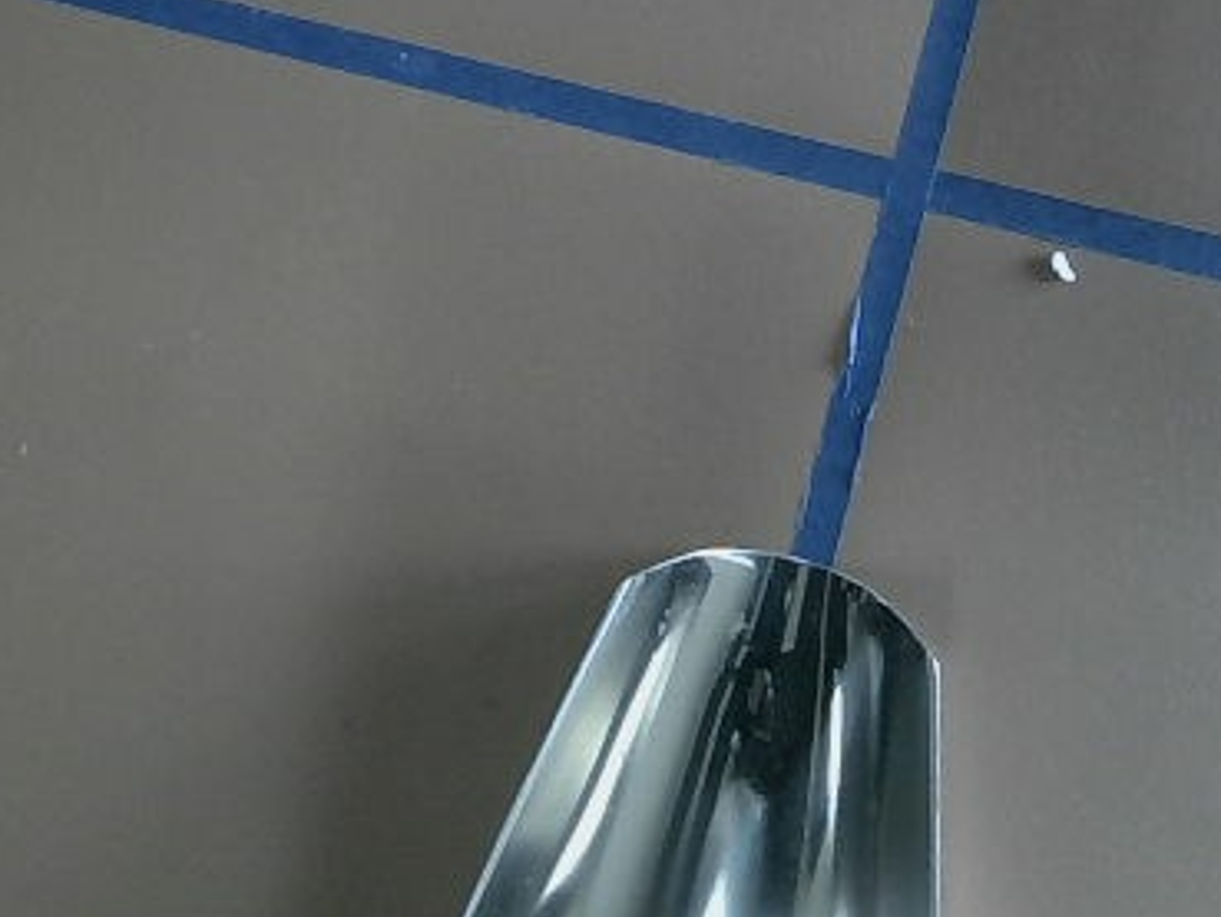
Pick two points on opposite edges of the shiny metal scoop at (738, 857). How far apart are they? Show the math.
True span ~ 9.2 cm
Endpoints: (491, 857), (934, 857)
Apparent span = 934 - 491 = 443 px
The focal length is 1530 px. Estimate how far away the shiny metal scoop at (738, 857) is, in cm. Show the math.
Depth = focal length * true span / apparent span = 1530 * 9.2 / 443 = 31.8 cm
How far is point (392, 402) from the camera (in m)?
0.354
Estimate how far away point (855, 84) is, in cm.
35.5
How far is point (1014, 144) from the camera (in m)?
0.351
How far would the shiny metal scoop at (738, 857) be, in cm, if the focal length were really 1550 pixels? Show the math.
Depth = focal length * true span / apparent span = 1550 * 9.2 / 443 = 32.2 cm
